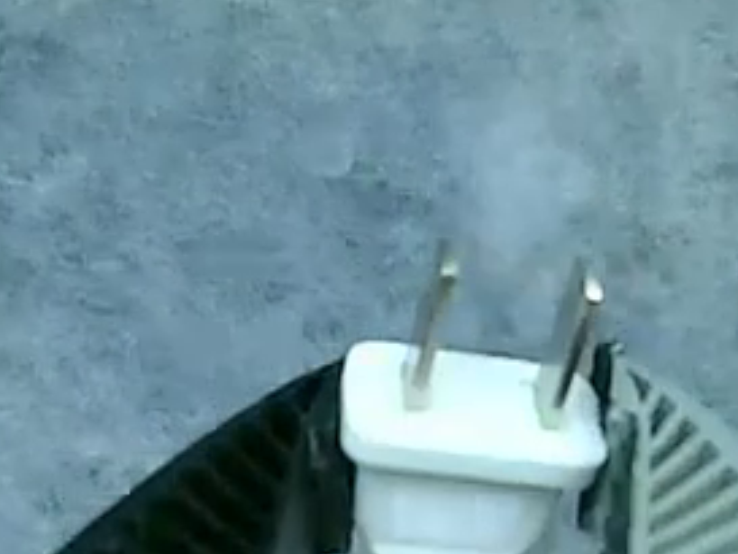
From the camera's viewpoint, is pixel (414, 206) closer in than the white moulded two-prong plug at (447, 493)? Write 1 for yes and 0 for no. 0
